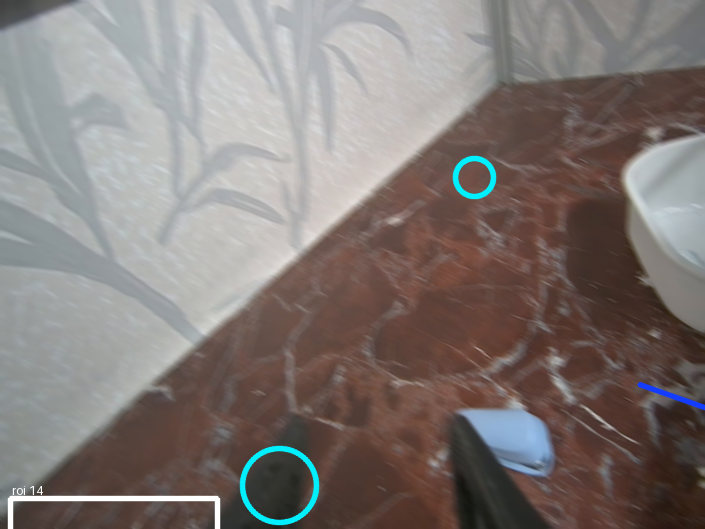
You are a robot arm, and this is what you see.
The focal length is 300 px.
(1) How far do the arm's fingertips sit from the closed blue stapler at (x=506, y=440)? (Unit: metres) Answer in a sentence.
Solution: The gap from the gripper tips to the closed blue stapler at (x=506, y=440) is around 0.130 meters.
